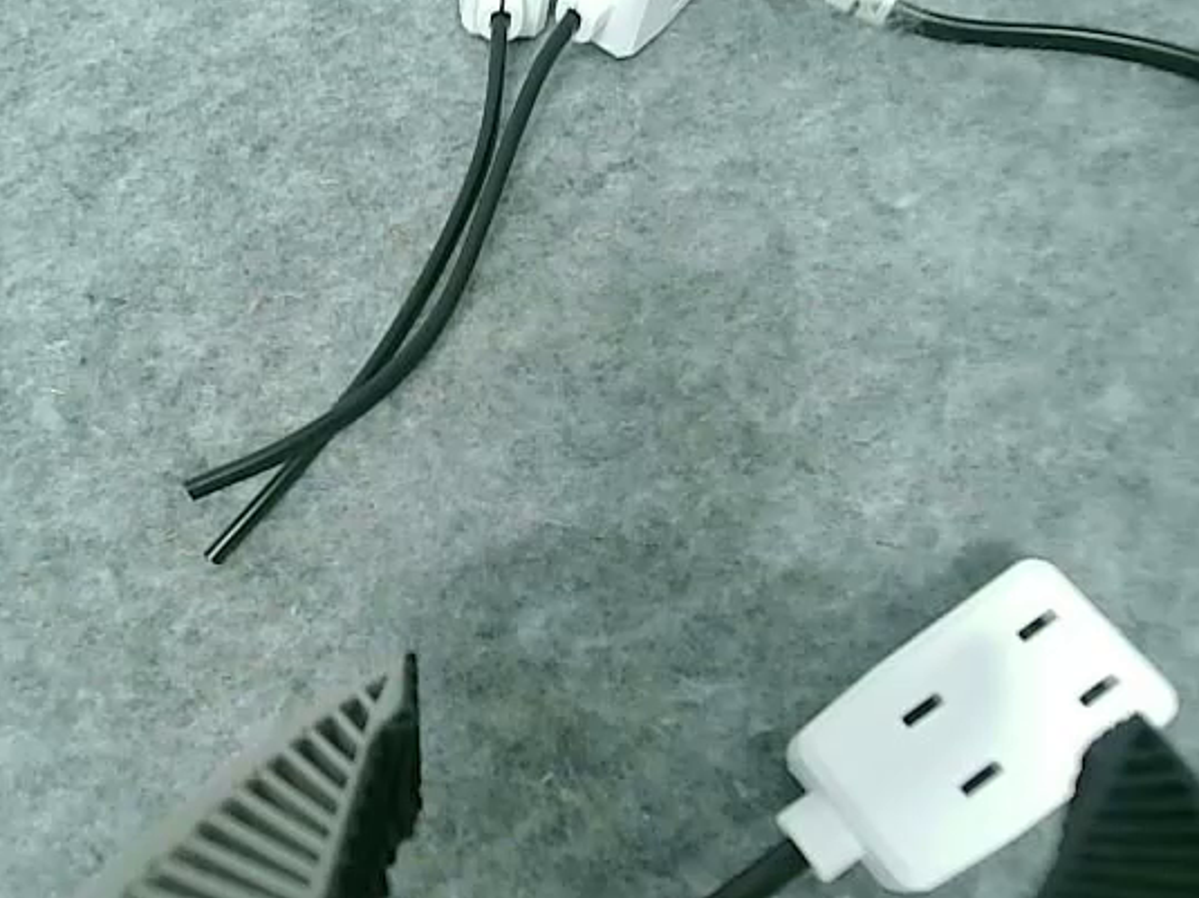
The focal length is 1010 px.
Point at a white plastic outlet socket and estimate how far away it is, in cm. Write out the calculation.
Pixel: (953, 746)
Endpoints: (806, 857), (1113, 627)
Span in the image = sqrt((1113 - 806)**2 + (857 - 627)**2) = 384 px
Physical span ~ 5.7 cm
Distance = focal length * physical span / span in the image = 1010 * 5.7 / 384 = 15.0 cm
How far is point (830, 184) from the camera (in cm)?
20.8
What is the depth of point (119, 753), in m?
0.18
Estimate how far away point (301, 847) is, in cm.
9.1
